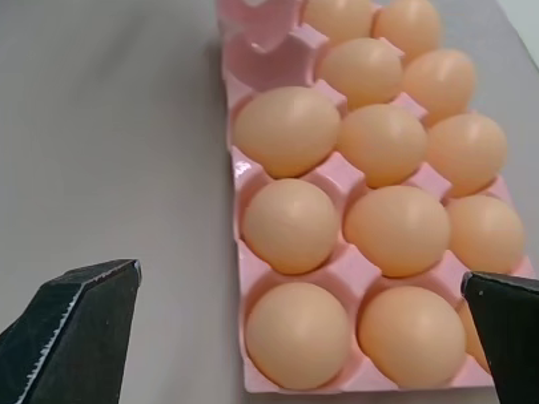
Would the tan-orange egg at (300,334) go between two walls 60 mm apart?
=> Yes
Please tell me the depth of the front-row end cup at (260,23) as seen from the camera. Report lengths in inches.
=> 11.8 in from the camera.
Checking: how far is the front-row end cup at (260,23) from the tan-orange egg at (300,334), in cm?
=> ~19.8 cm
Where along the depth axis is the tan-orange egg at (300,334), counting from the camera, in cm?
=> Its depth is about 18.2 cm.
